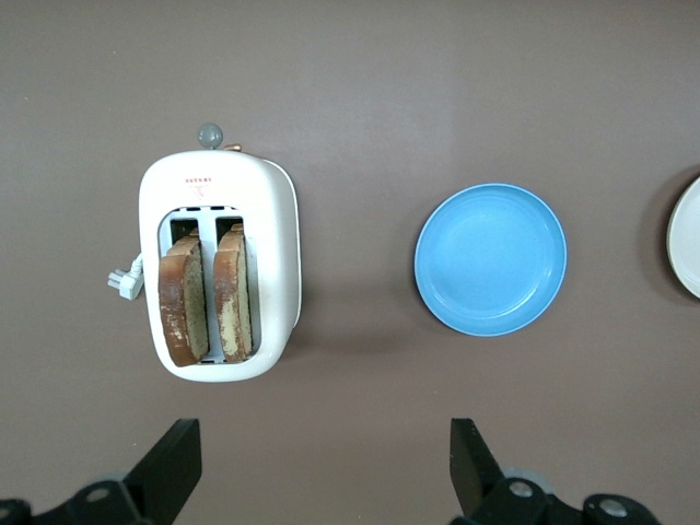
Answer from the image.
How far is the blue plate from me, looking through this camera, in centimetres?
Approx. 55.7 cm

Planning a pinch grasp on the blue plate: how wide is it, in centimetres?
Approx. 19.6 cm

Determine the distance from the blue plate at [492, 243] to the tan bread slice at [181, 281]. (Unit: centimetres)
Approx. 39.1 cm

